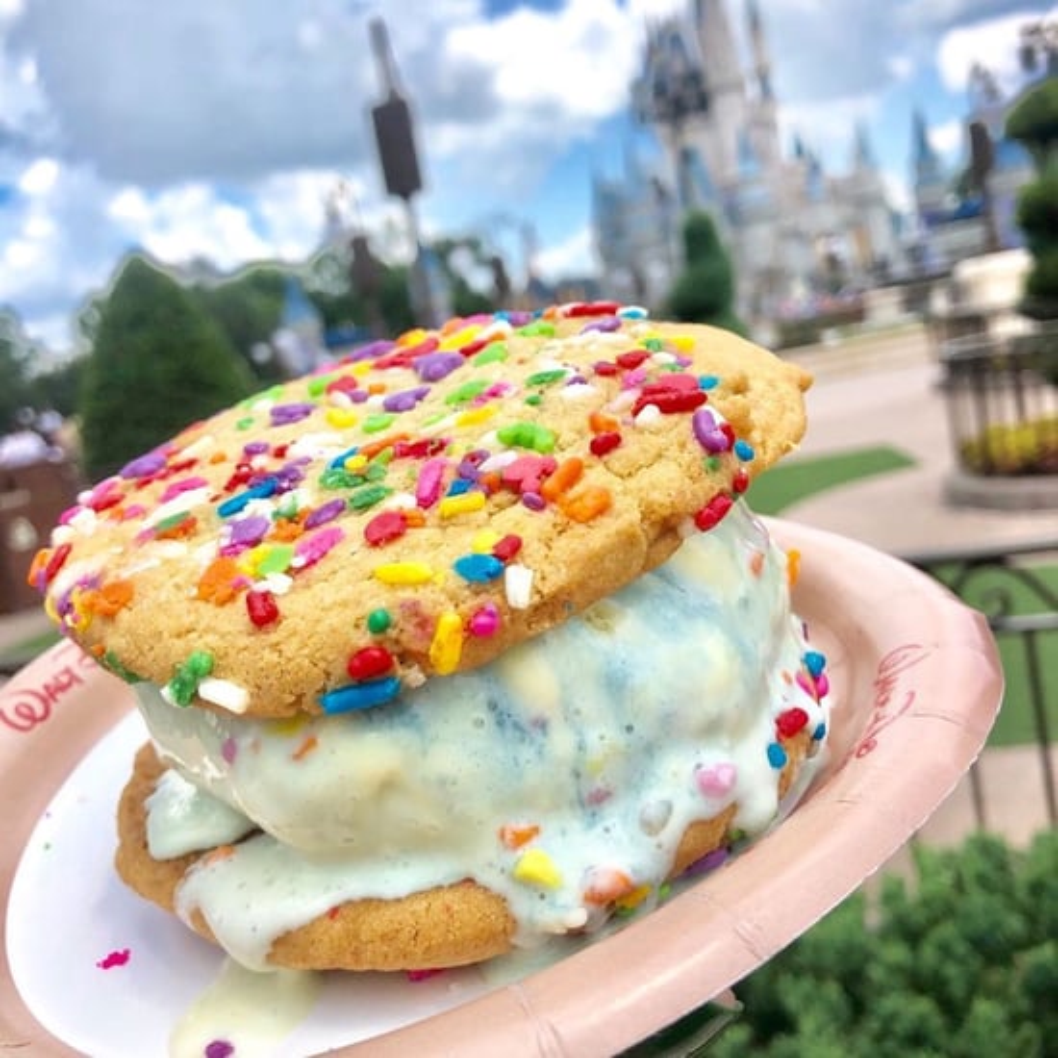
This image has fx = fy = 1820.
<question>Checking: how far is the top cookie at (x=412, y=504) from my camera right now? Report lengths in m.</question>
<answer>The top cookie at (x=412, y=504) sits about 0.227 metres away.</answer>
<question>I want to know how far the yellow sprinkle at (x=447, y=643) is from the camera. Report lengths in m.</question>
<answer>0.209 metres or so.</answer>
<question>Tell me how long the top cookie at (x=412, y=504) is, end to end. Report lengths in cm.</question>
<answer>Probably 9.9 centimetres.</answer>
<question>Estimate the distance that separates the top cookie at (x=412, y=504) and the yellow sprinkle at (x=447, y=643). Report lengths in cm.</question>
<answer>roughly 2.5 centimetres</answer>
